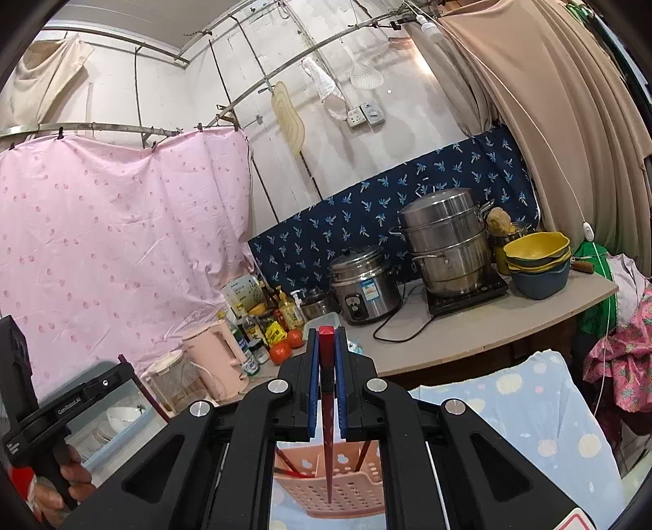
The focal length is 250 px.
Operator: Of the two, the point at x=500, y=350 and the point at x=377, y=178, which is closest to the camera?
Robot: point at x=500, y=350
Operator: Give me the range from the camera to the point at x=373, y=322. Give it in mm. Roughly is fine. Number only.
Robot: 934
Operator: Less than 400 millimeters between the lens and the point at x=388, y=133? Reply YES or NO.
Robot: NO.
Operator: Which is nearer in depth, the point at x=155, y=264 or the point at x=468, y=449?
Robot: point at x=468, y=449
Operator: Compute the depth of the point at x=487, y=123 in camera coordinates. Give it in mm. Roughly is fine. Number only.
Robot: 807
